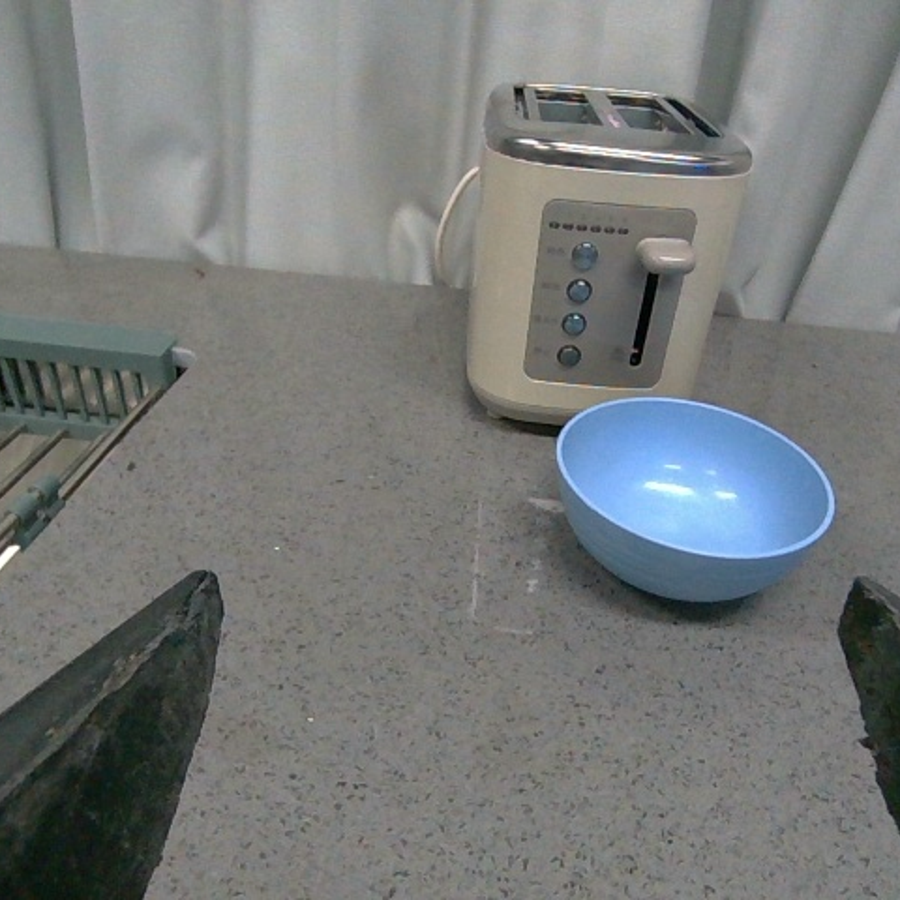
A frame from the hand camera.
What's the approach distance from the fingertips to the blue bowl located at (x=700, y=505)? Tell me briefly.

Still 278 mm.

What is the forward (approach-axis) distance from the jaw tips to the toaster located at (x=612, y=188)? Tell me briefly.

343 mm in the pointing direction.

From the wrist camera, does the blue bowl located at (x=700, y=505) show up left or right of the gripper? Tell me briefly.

Right, that's it.

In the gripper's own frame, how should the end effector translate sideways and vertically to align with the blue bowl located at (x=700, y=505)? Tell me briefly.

Move the gripper 130 mm right and 168 mm down.

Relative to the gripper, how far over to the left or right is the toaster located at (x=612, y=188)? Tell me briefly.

It comes to 75 mm right.

